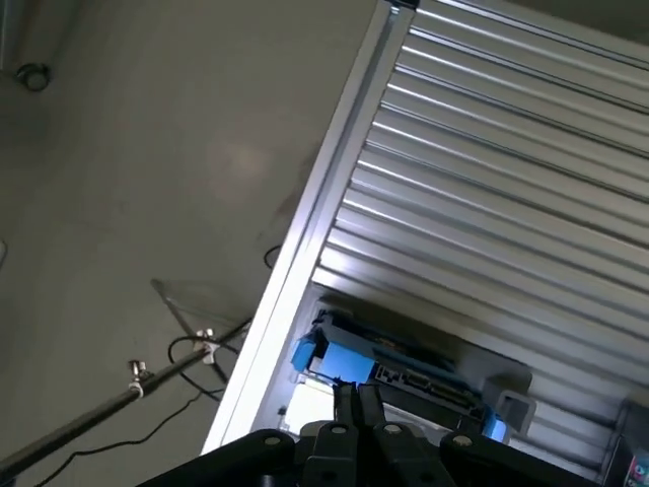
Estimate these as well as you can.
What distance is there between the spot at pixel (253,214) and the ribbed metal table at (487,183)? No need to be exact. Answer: About 1.0 metres
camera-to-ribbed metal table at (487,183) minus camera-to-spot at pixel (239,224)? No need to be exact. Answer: About -0.9 metres
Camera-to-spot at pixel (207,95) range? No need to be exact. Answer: About 1.3 metres
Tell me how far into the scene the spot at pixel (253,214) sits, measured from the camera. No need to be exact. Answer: About 1.3 metres
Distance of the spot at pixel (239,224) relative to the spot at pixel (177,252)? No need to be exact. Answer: About 0.2 metres
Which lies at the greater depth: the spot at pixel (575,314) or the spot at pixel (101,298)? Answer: The spot at pixel (101,298)
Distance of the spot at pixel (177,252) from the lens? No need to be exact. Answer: About 1.3 metres
